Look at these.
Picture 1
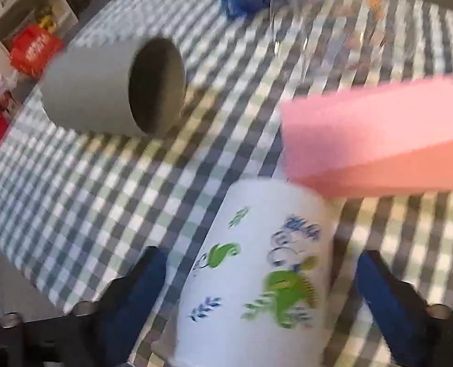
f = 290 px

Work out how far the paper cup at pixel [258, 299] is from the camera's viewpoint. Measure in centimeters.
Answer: 8.7
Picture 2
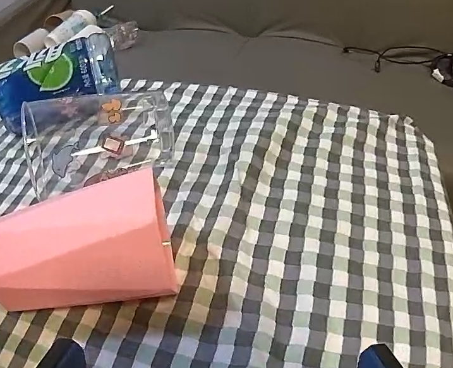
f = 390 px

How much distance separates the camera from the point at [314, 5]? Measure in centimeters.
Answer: 91.4
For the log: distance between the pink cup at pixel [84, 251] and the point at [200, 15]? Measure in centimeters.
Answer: 98.3
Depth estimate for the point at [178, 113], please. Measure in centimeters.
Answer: 32.7
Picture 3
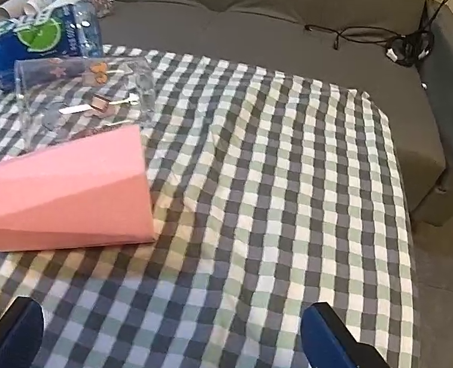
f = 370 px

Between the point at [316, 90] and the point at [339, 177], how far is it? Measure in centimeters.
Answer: 10.6
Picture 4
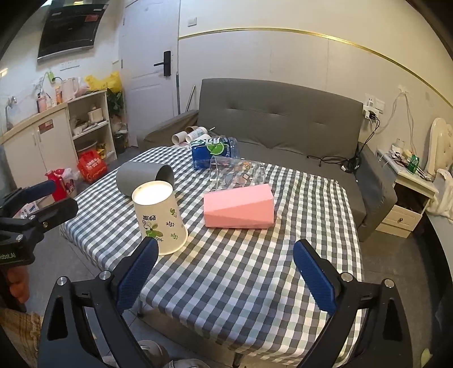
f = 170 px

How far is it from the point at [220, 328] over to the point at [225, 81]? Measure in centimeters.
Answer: 128.3
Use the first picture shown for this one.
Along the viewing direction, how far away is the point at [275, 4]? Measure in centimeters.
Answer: 23.0
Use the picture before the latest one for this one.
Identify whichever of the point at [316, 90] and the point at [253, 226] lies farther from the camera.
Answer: point at [316, 90]
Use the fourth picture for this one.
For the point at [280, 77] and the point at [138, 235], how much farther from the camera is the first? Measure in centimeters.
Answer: 71.9
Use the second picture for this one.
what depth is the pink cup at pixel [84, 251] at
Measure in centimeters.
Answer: 16.0
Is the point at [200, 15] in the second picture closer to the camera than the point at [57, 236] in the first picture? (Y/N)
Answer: N.
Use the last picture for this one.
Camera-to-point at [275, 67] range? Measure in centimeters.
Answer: 93.1
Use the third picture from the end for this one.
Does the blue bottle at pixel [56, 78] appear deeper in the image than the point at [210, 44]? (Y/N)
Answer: N.
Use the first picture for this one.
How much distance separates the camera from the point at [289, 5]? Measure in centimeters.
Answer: 23.4
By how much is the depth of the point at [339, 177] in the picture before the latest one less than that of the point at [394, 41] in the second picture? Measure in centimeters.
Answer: 63.2
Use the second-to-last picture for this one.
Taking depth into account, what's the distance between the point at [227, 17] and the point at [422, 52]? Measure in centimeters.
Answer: 53.9
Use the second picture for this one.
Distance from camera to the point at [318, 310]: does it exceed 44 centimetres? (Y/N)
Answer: N.
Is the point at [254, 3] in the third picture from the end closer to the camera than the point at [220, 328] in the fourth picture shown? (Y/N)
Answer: N.
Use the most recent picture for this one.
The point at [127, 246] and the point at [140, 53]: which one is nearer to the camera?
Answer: point at [127, 246]
